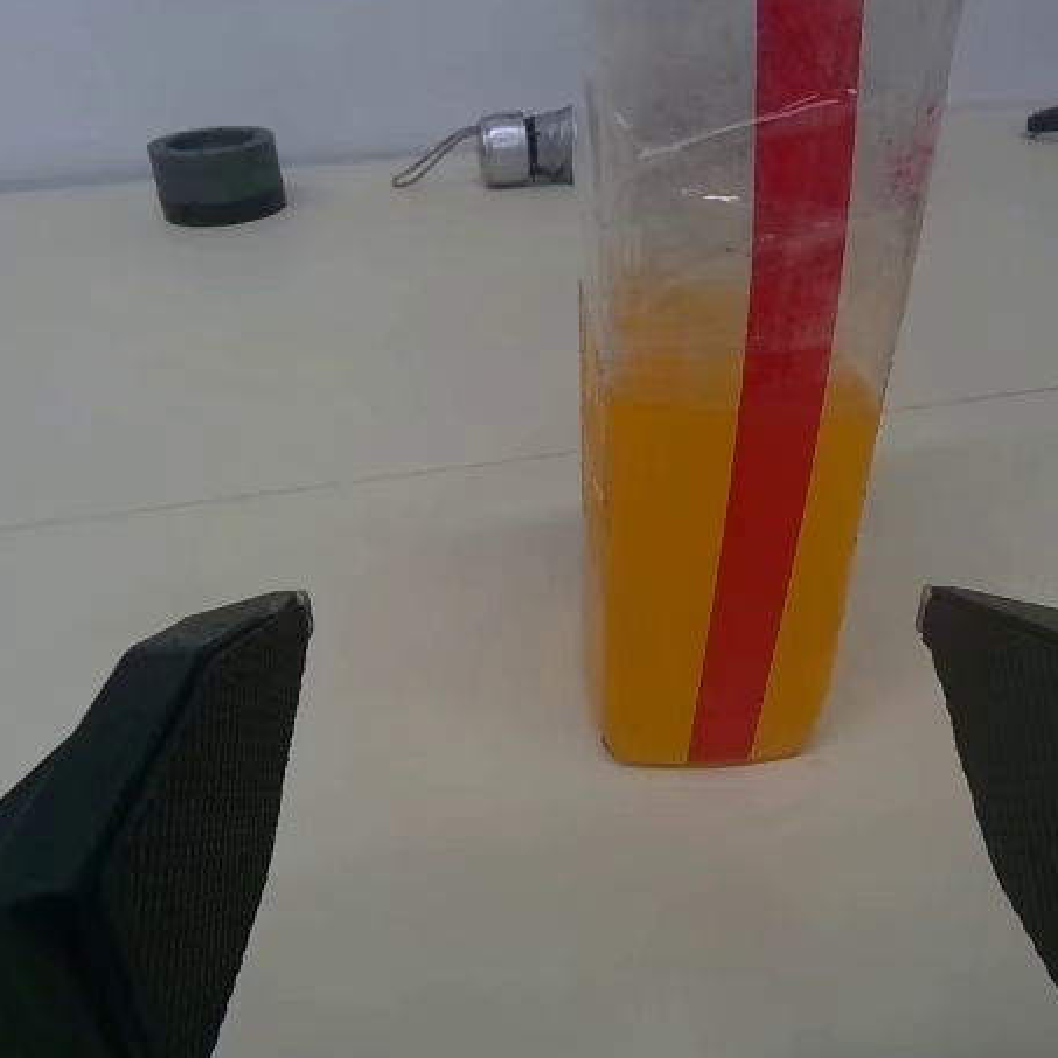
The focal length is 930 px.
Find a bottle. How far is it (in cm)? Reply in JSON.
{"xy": [760, 115], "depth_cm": 11.4}
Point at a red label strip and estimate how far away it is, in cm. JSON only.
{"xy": [806, 12], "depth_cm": 10.7}
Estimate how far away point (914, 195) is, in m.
0.12
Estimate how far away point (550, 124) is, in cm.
50.6
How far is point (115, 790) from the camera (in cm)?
6.3
